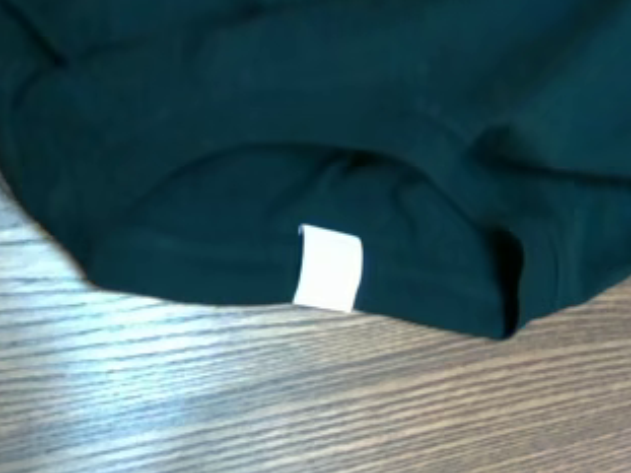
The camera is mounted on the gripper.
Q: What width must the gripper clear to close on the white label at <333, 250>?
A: 2.7 centimetres
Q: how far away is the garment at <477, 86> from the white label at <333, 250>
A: 10.7 centimetres
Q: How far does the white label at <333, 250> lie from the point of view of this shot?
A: 27.4 centimetres
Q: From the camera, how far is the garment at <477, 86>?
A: 30.1 centimetres
